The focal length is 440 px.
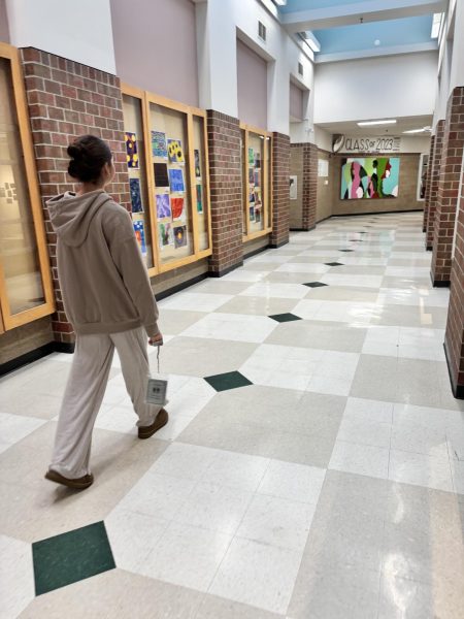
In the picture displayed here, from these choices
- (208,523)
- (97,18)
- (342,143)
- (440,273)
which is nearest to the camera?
(208,523)

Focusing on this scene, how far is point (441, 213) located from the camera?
4.89 metres

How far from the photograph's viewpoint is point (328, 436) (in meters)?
2.07

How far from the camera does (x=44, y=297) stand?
3.11 m

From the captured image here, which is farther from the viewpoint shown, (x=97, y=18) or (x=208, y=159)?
(x=208, y=159)

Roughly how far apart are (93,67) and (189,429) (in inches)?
106

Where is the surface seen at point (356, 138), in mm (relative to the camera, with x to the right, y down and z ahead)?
(4129, -5671, 14695)

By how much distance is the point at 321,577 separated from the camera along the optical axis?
4.34 ft

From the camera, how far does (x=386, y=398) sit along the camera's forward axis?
2414 millimetres

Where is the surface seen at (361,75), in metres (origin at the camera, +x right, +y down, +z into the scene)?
(3.02, -5.44, 10.30)

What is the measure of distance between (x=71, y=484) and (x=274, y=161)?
23.3ft

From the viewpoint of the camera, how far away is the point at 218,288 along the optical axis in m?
5.19

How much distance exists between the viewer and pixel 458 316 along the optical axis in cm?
257

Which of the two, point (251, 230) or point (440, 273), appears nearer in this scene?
point (440, 273)

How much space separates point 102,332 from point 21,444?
827mm

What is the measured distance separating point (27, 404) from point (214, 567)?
61.7 inches

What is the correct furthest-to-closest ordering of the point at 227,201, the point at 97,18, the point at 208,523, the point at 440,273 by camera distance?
the point at 227,201
the point at 440,273
the point at 97,18
the point at 208,523

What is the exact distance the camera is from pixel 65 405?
5.66ft

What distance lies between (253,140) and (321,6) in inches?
98.7

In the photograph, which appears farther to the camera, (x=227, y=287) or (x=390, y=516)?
(x=227, y=287)

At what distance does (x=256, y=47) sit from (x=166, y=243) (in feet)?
12.7

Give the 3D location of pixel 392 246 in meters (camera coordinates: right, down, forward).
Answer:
(2.94, -1.16, 8.12)

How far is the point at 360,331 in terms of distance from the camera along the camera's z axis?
11.5ft
